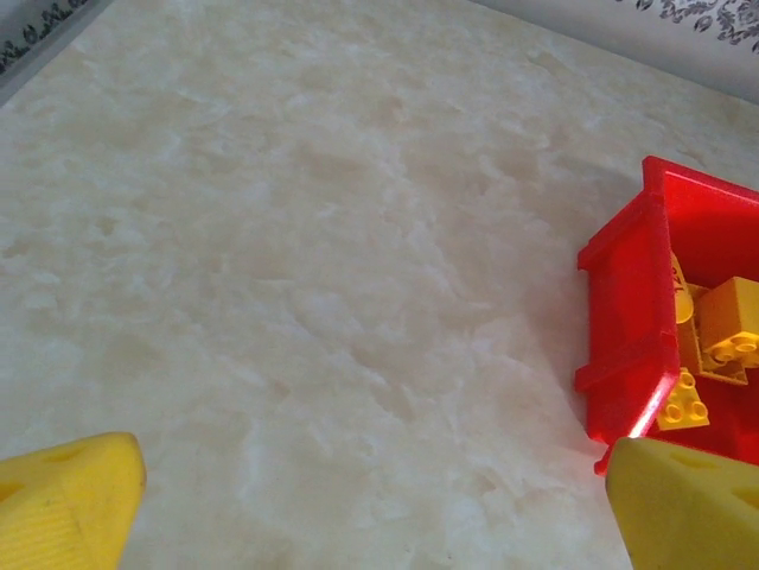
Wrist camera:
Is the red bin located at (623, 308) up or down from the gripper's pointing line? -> down
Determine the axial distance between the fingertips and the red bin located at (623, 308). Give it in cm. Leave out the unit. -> 16.6
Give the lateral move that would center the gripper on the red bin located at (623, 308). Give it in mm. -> right: 142
